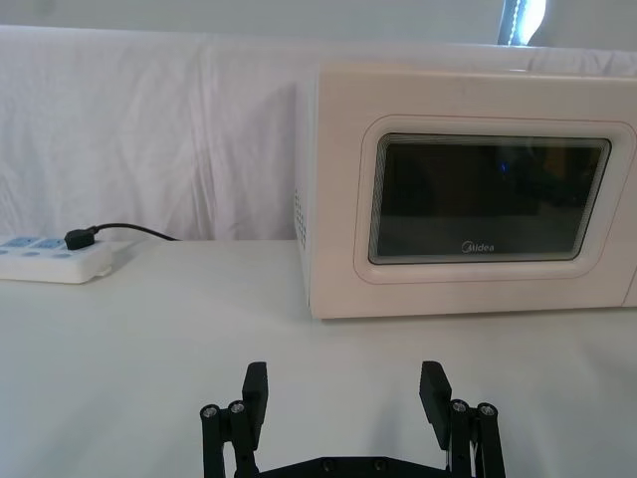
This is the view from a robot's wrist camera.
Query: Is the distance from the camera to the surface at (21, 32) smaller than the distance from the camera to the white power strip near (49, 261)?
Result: no
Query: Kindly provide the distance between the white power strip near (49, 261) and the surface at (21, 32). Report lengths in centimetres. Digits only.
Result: 35.0
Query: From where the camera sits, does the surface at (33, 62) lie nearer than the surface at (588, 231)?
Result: no
